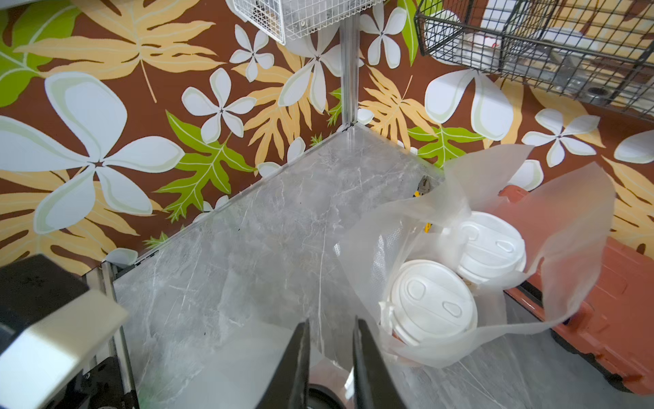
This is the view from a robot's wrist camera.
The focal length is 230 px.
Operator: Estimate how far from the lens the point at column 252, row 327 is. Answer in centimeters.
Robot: 39.9 cm
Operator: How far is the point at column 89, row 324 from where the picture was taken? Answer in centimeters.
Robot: 9.4 cm
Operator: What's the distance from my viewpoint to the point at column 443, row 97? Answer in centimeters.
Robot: 50.3 cm
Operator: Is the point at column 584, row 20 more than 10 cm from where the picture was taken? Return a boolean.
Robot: True
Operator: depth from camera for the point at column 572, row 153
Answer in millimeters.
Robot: 384 mm
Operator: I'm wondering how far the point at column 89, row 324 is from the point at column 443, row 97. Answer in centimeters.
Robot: 60.3 cm
